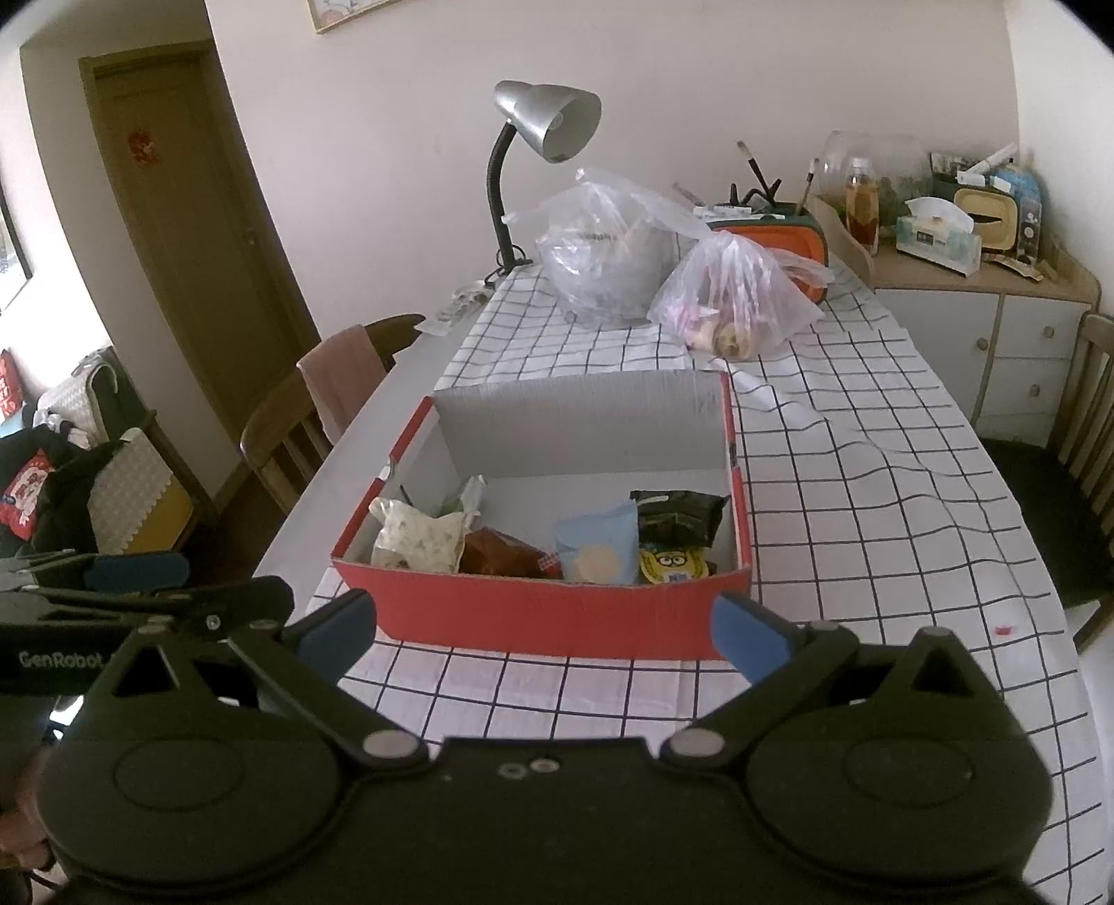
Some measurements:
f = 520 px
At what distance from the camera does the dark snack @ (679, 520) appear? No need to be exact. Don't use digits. Thirty-five centimetres
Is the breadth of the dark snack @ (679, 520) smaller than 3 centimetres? No
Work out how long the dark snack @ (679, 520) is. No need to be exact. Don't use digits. Six centimetres
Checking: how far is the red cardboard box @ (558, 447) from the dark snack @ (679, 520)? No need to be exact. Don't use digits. Nineteen centimetres
